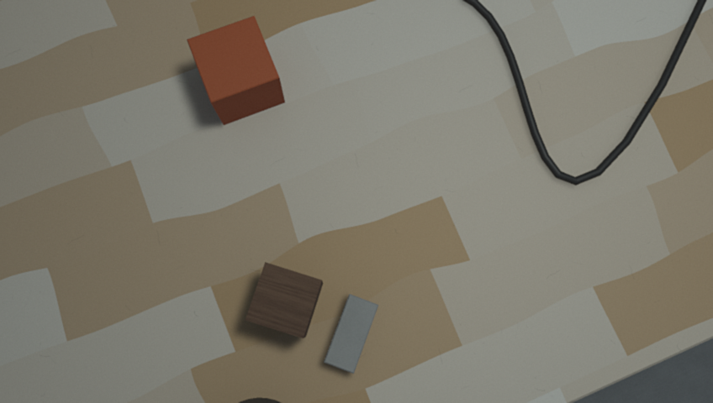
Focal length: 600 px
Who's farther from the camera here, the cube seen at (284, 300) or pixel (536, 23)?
pixel (536, 23)
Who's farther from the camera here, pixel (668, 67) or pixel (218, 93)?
pixel (668, 67)
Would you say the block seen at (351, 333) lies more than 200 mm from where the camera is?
Yes.
